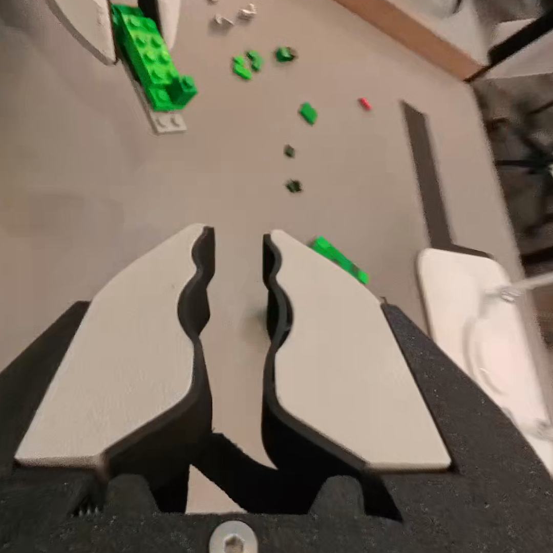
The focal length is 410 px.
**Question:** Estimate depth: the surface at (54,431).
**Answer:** 64 mm

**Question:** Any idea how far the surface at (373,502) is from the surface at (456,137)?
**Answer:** 574 mm

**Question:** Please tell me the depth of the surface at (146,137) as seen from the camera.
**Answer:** 267 mm

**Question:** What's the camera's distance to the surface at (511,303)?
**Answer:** 509 mm

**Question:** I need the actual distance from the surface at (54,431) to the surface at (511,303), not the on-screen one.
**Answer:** 539 mm

